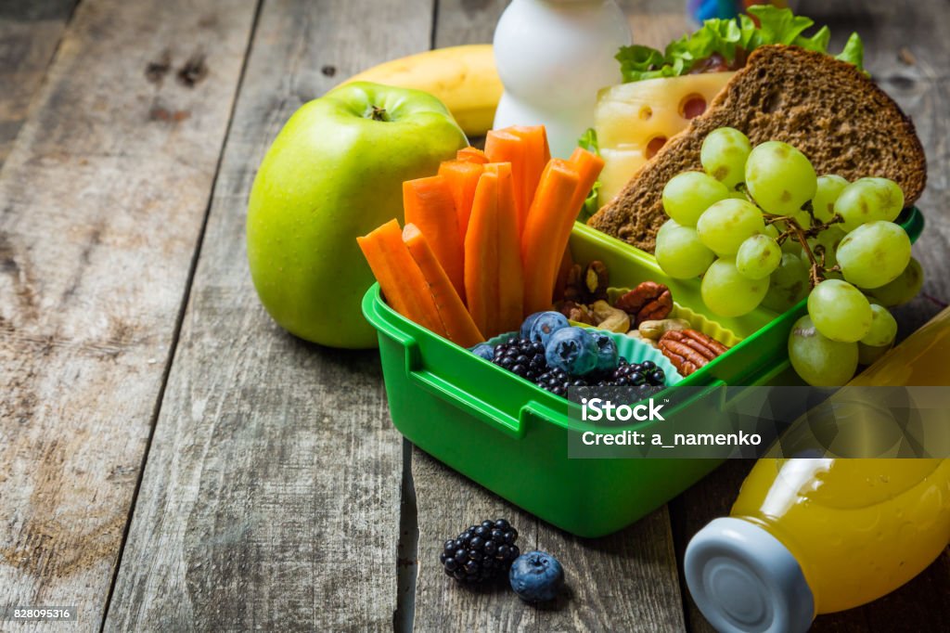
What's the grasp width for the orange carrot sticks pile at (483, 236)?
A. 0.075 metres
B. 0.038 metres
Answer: A
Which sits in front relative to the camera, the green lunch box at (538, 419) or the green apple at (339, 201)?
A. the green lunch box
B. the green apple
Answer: A
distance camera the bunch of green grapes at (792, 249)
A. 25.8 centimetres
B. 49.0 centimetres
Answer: B
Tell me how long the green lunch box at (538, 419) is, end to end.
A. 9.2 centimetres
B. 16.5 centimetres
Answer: B
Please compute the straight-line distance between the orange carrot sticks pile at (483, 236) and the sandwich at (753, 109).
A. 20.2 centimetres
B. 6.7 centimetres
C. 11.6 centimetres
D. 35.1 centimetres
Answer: C
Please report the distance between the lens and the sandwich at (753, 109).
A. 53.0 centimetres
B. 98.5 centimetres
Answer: A
